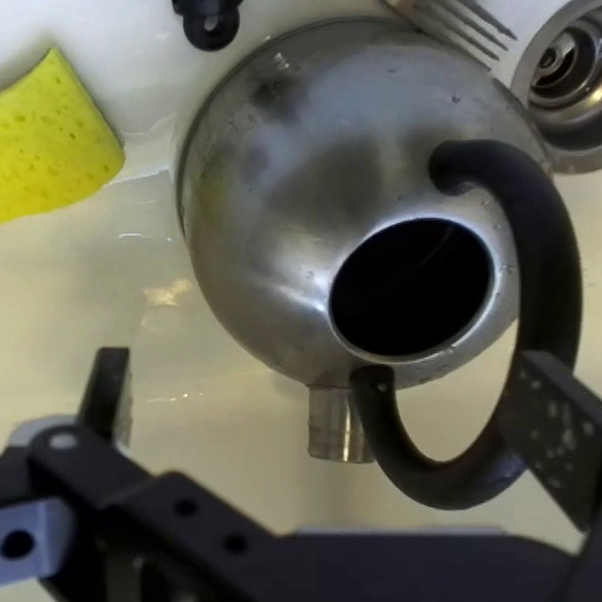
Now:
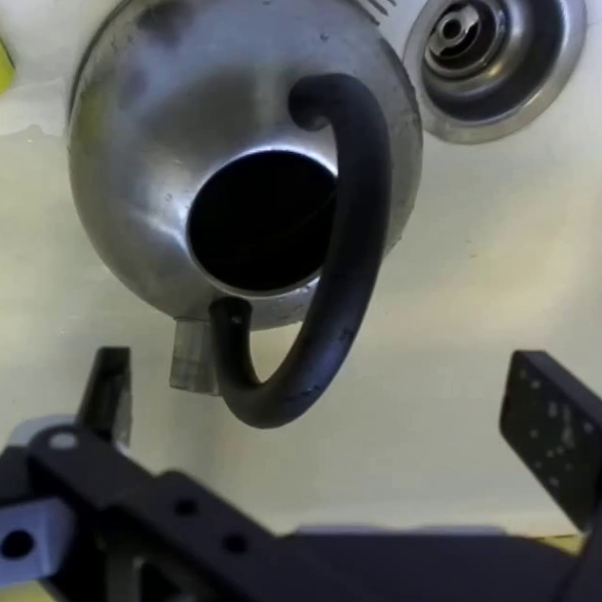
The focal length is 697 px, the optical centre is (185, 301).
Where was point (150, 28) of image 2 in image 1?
[268, 105]
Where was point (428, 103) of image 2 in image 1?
[537, 137]
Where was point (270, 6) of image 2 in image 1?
[398, 74]
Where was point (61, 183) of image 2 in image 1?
[171, 254]
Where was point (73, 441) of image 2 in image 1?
on the gripper
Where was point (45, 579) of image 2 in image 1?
on the gripper
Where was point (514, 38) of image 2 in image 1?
out of view
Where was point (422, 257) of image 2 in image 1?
hidden
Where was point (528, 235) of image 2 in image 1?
out of view
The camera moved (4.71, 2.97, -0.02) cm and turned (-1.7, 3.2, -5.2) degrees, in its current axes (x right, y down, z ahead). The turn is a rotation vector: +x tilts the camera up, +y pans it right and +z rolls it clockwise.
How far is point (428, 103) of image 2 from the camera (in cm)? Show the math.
Same point in image 1: (537, 137)
Lens distortion: small
With the camera's turn undone = (537, 137) rotated by (1.7, -3.2, 5.2) degrees = (506, 150)
Shift in x = 506 − 428 = 78 px
Pixels from centre = 506 − 185 = 321 px
Depth = (focal length × move right − pixels from centre × move ahead) / shift = (697 × 4.71 − 321 × (-0.02)) / 78 = (3282.87 − (-6.42)) / 78 = 3289.29 / 78 = 42.2 cm
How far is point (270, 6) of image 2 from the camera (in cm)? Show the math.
Same point in image 1: (398, 74)
Lens distortion: small
With the camera's turn undone = (398, 74) rotated by (1.7, -3.2, 5.2) degrees = (378, 73)
Shift in x = 378 − 270 = 108 px
Pixels from centre = 378 − 185 = 193 px
Depth = (focal length × move right − pixels from centre × move ahead) / shift = (697 × 4.71 − 193 × (-0.02)) / 108 = (3282.87 − (-3.86)) / 108 = 3286.73 / 108 = 30.4 cm
